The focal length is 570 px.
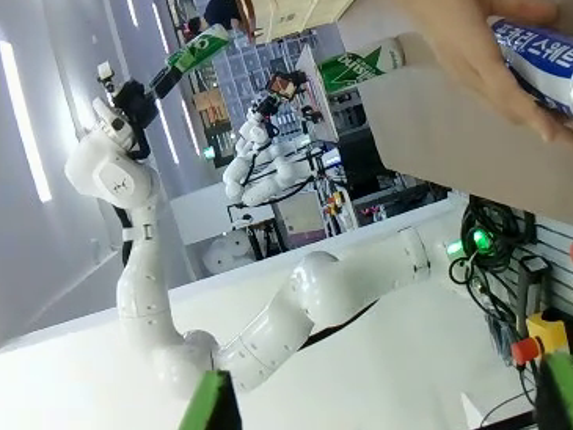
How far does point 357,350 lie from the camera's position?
1.58 m

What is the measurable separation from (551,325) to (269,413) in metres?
1.04

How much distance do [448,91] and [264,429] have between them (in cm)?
122.1

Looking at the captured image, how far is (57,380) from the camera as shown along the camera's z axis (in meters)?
1.69

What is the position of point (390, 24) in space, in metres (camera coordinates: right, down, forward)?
(0.153, -0.287, 0.816)

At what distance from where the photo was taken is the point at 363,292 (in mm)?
1010

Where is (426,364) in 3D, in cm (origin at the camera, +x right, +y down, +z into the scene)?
(39.9, 43.7, 158.0)

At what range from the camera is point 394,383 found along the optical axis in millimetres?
1589

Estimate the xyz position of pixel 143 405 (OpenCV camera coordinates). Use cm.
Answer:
(-44.3, 58.3, 165.3)

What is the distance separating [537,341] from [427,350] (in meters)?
0.80

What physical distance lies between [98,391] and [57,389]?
0.500 ft

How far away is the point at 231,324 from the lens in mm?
1561

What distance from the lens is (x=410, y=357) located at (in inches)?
62.14

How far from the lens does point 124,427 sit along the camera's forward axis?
1.67 meters

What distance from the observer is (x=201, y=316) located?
1.56 metres

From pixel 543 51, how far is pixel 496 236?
56.1 cm

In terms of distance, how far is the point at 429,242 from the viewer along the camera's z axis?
40.99 inches
